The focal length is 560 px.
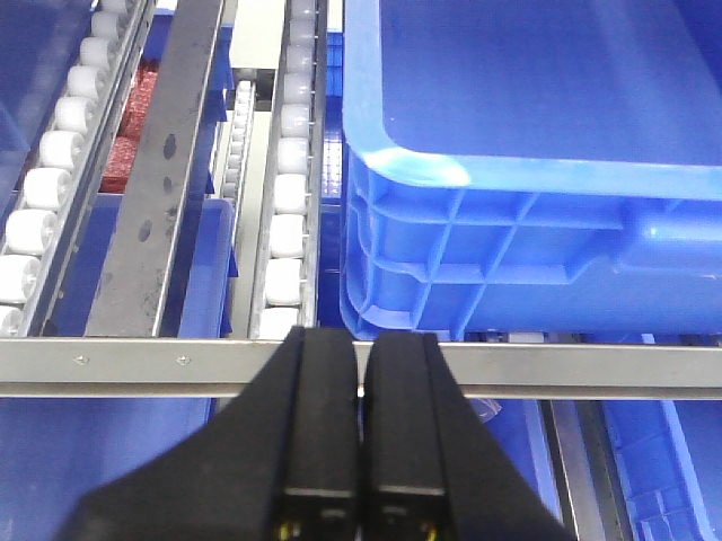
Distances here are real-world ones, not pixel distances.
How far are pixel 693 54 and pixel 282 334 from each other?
15.74 inches

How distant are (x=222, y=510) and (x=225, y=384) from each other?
10.61 inches

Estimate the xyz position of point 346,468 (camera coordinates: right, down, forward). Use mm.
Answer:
(0, 32, 79)

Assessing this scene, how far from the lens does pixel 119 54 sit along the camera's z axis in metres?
0.443

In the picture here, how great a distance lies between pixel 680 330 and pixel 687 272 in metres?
0.126

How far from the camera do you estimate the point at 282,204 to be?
0.365 metres

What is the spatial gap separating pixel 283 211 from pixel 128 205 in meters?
0.094

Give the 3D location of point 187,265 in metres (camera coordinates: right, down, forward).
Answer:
(-0.097, 0.012, 0.337)

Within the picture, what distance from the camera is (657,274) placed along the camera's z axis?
0.814 feet

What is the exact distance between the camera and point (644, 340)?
1.077ft

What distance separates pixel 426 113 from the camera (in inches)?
15.81

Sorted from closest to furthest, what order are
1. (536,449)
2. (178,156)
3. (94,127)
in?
1. (178,156)
2. (94,127)
3. (536,449)

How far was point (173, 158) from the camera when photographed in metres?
0.349

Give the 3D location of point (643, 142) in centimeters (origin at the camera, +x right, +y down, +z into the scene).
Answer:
(21.2, -7.4, 40.3)

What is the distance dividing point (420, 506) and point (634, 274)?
0.210 m

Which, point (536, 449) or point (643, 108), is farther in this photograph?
point (536, 449)

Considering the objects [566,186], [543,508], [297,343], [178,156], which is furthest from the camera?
[178,156]

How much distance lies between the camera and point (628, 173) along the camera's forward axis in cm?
19.1

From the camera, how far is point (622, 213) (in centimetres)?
21.0

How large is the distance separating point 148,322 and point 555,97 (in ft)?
1.094

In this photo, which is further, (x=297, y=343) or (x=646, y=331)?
(x=646, y=331)

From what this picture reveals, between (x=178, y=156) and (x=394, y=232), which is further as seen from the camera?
(x=178, y=156)

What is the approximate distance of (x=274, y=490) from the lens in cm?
6.9
